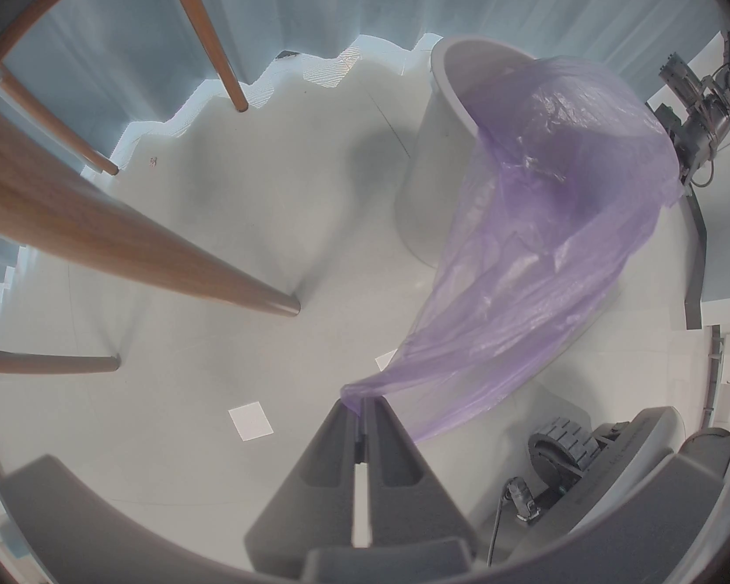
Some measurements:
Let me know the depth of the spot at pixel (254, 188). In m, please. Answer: 0.349 meters
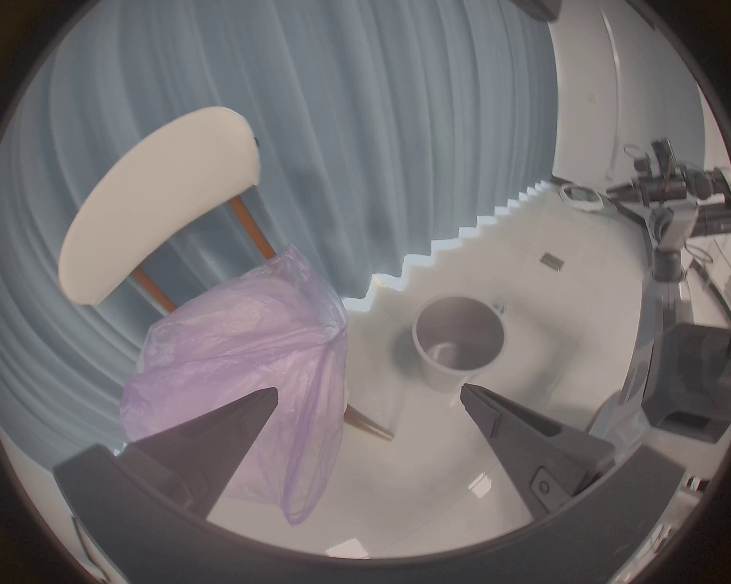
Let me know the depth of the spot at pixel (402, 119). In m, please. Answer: 0.546 meters
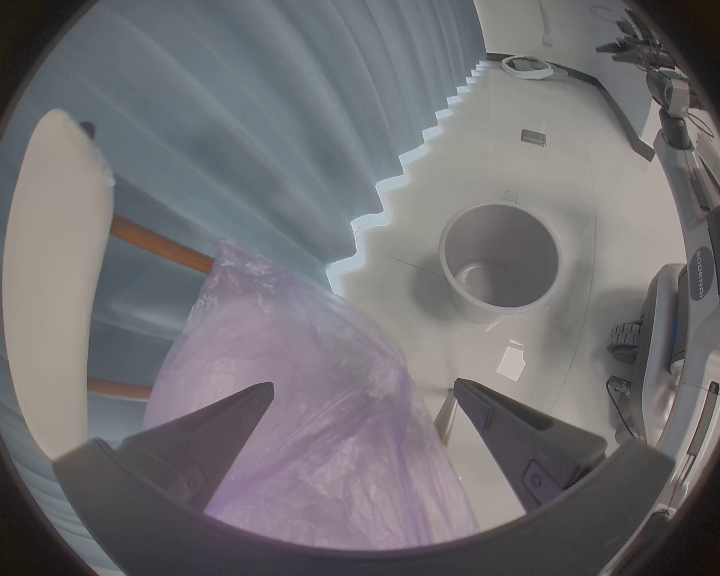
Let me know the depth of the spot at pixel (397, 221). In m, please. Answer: 0.716 meters
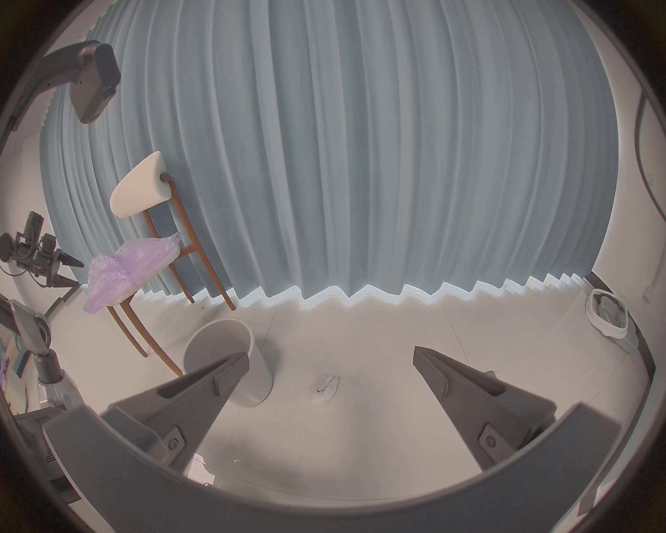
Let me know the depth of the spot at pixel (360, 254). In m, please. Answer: 0.767 meters
